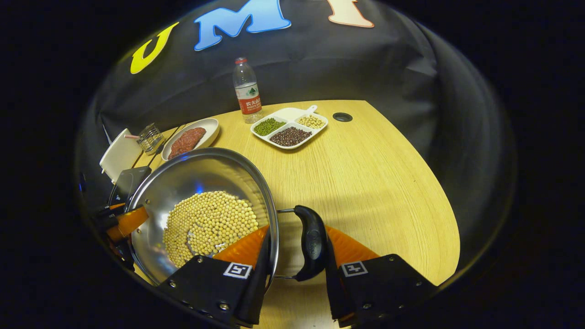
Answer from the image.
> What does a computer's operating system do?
Manages its hardware and software
> Please tell me whether the surface at (279, 103) or the pot located at (201, 183) is farther from the camera.
surface at (279, 103)
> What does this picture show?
It shows a fisheye view of orange and black gripper fingers at a metal pan full of pale beans, with a bottle and dishes of food on a wooden table behind it.
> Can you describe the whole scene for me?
A metal pan with a black handle, holding many pale round beans, sits on a light wooden table in front of a gripper with orange fingers. Behind it are a bottle with a red and white label, a white divided dish with green, dark and pale beans, and another dish of something reddish. A dark cloth with large colourful letters hangs at the back.
> Judging from the image, how far is the pot located at (201, 183) from the wooden table located at (379, 183)? Answer in m.
0.297
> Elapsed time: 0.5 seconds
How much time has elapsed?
The elapsed time is 0.5 seconds.
> In this image, which is closer: the wooden table located at (379, 183) or the surface at (263, 60)?
wooden table located at (379, 183)
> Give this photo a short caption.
A gripper holds a metal pan of pale beans over a wooden table.
